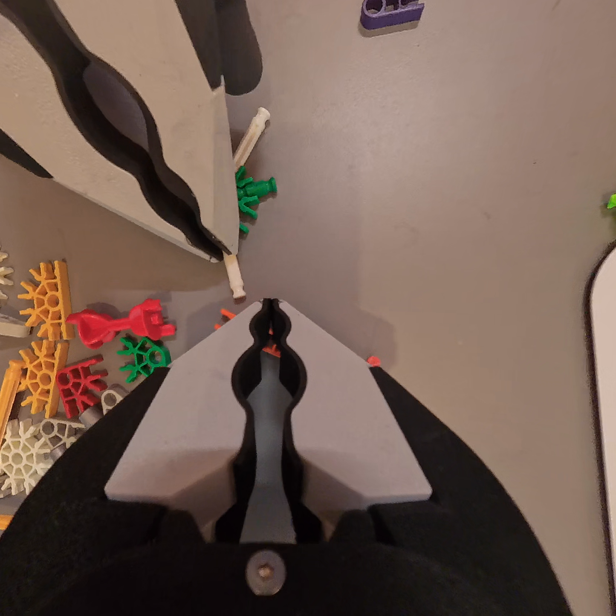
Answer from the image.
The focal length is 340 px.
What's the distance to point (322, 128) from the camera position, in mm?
157 millimeters
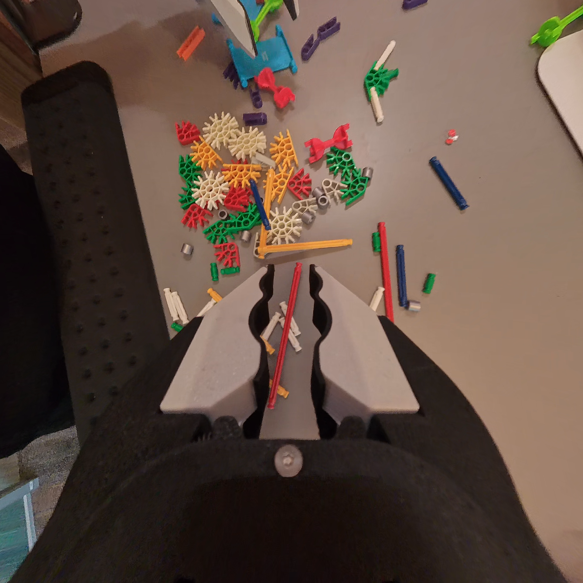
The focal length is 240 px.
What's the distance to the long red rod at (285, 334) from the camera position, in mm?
217 millimeters
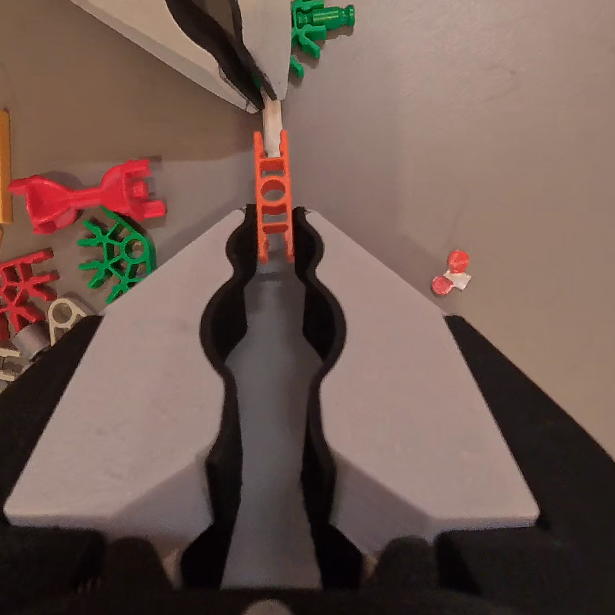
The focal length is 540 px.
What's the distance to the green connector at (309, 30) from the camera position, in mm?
155 millimeters
